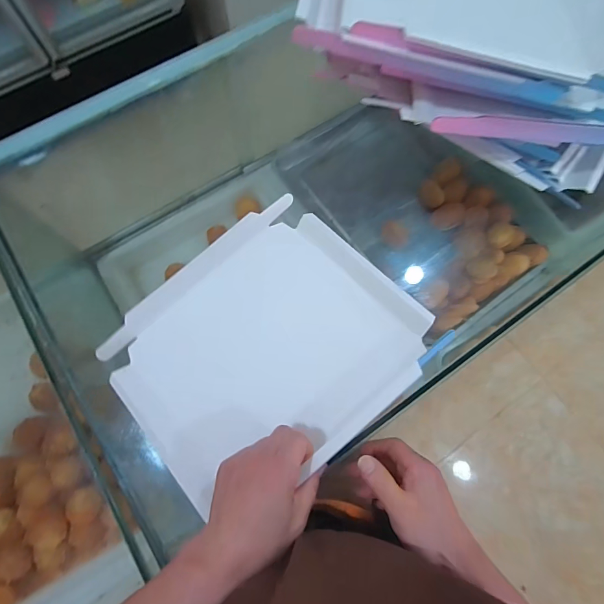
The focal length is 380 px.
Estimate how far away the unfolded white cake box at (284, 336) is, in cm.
44.5
